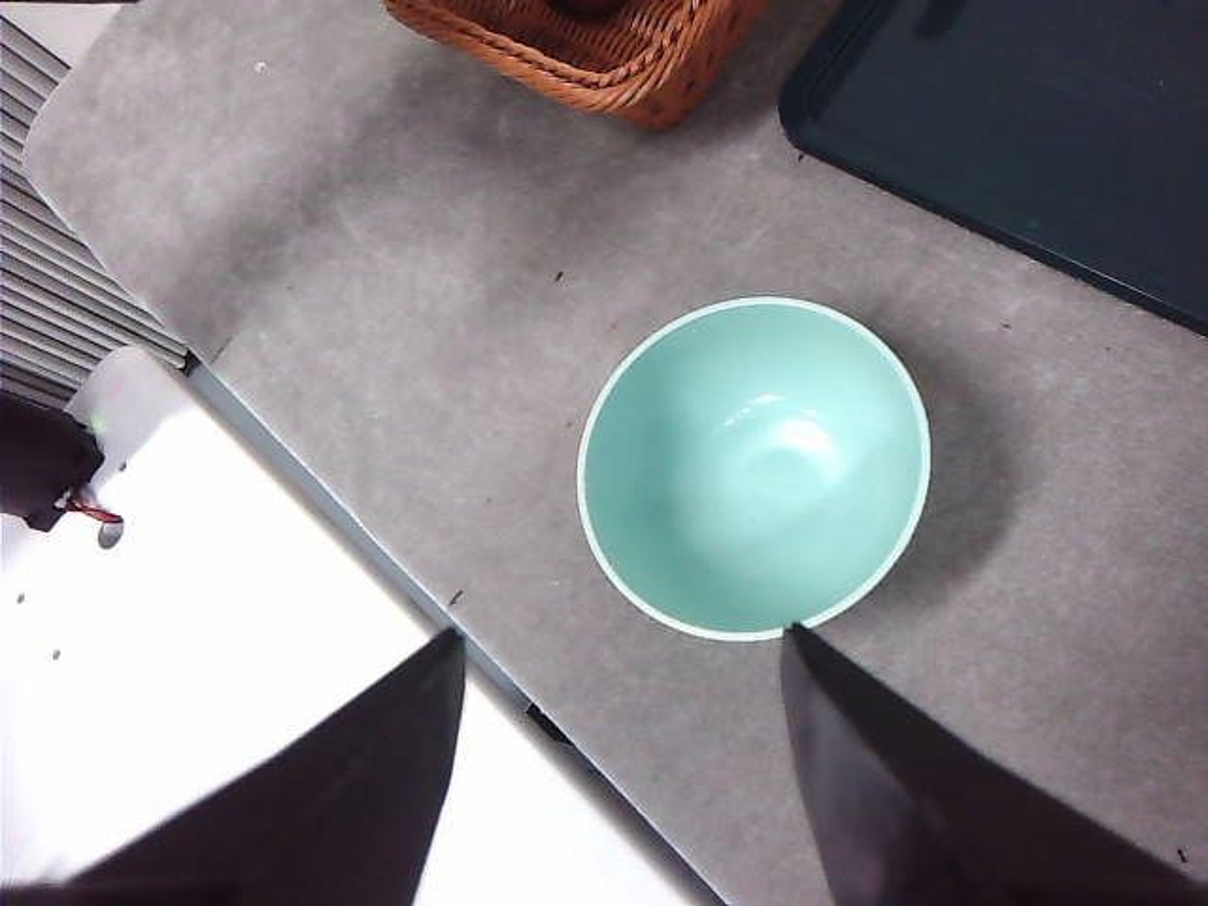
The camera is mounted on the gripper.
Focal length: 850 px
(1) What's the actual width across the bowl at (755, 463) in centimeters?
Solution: Approximately 11.4 cm.
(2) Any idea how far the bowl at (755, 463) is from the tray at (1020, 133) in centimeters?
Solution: Around 16.6 cm.
